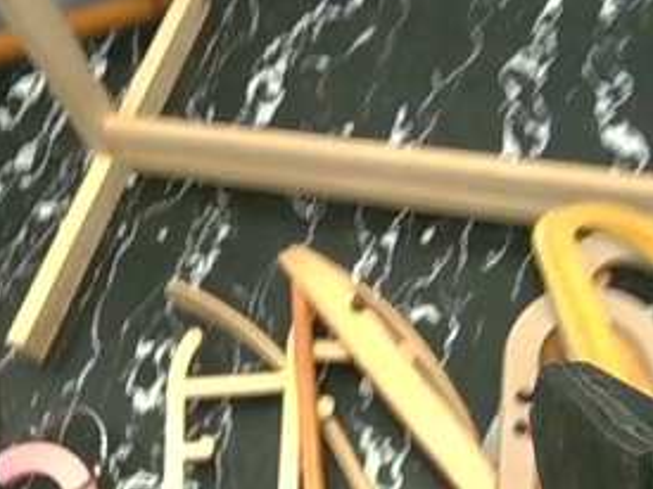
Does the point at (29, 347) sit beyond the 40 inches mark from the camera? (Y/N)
N
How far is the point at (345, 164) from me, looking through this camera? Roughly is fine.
51 centimetres, roughly.
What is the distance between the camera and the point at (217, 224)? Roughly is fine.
The depth is 55 centimetres.
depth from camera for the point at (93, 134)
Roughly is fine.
Depth: 54 centimetres.
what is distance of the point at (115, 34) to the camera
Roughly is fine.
Approximately 64 centimetres.
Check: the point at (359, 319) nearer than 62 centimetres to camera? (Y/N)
Y
